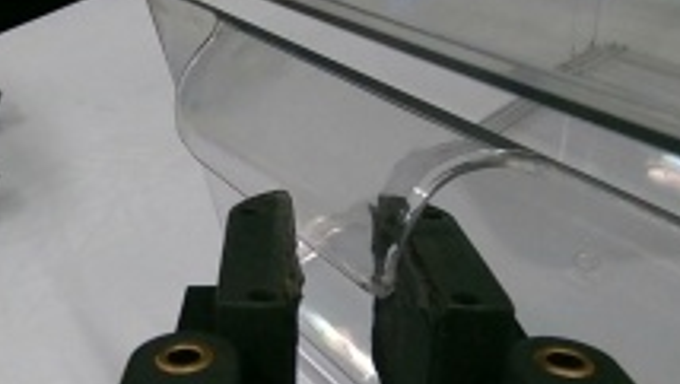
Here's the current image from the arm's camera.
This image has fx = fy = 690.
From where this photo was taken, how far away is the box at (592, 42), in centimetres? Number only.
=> 30.7
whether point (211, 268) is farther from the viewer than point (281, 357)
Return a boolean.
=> True
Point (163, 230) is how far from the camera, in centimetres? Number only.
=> 25.6
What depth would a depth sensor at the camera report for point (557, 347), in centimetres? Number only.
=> 7.6
